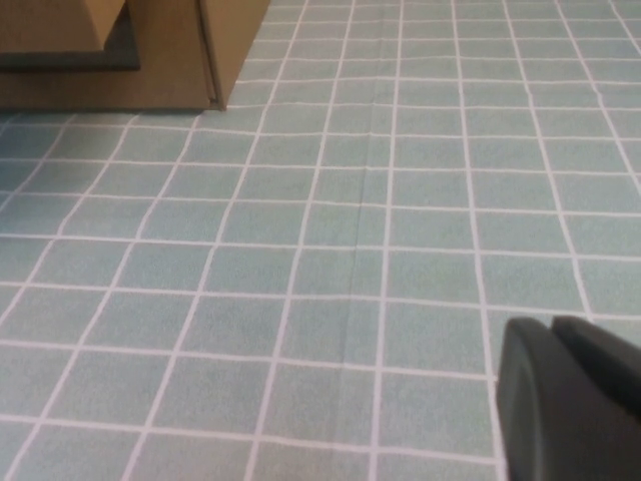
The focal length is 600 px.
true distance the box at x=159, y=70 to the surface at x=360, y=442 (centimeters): 30.3
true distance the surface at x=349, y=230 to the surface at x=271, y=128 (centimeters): 12.7
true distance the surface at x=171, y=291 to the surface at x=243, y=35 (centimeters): 27.7
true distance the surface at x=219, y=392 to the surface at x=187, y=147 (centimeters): 20.7
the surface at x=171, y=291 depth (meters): 0.314
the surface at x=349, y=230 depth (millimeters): 343
